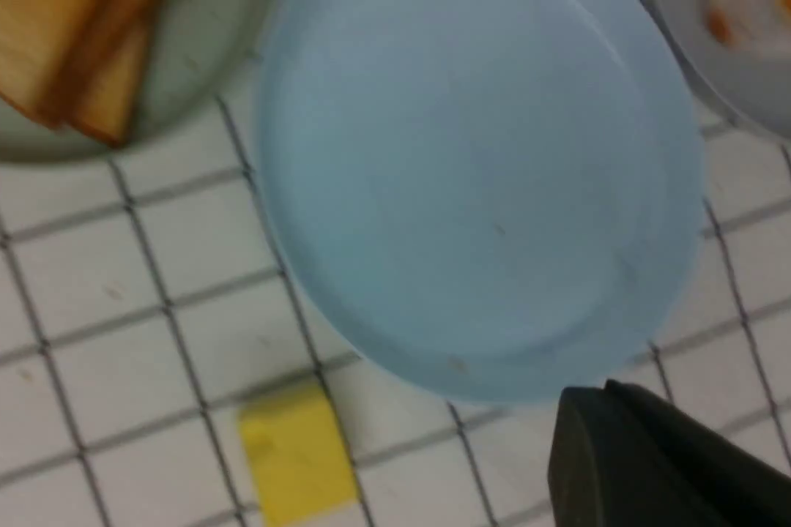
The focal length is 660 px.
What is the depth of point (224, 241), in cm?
27.0
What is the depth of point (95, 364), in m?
0.26
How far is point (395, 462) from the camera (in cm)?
27.5
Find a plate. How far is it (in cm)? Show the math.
Position in the image: (479, 147)
Edge pixels: (262, 201), (700, 201)
Size in the image = 700 - 262 = 438 px
True size: about 18.7 cm
Distance = focal length * true size / size in the image = 660 * 18.7 / 438 = 28.2 cm
